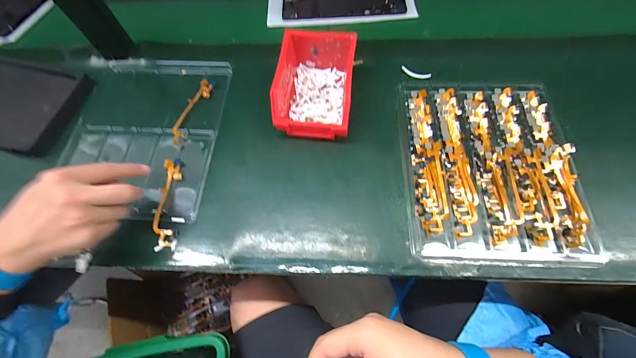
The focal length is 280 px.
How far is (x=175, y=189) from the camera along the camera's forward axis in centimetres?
39.5

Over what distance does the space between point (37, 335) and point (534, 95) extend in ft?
3.575

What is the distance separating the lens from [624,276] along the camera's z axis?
327 millimetres

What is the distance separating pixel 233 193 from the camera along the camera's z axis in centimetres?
38.8

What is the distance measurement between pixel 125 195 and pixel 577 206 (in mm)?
539

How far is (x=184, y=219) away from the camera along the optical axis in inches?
14.90

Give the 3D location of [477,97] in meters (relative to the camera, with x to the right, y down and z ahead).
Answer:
(0.246, -0.127, 0.435)

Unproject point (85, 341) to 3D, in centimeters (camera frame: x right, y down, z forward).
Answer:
(-83.9, 58.7, 101.4)

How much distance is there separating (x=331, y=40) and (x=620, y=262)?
0.462m

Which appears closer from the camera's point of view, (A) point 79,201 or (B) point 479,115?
(A) point 79,201

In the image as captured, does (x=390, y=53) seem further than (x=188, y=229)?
Yes

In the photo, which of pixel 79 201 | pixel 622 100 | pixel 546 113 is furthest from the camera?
pixel 622 100

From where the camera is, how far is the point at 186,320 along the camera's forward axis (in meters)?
0.863

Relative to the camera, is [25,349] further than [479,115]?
Yes

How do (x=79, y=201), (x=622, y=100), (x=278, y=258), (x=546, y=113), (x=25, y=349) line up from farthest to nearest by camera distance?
(x=25, y=349)
(x=622, y=100)
(x=546, y=113)
(x=278, y=258)
(x=79, y=201)

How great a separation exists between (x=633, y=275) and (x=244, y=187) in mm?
483

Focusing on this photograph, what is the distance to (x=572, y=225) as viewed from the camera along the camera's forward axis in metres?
0.348

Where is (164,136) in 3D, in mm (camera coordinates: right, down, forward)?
(-237, -65, 434)

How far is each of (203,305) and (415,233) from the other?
0.786 metres

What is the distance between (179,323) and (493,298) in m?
0.858

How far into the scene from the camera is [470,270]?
1.109 feet

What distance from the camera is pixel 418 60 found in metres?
0.466

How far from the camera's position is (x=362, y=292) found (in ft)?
3.213
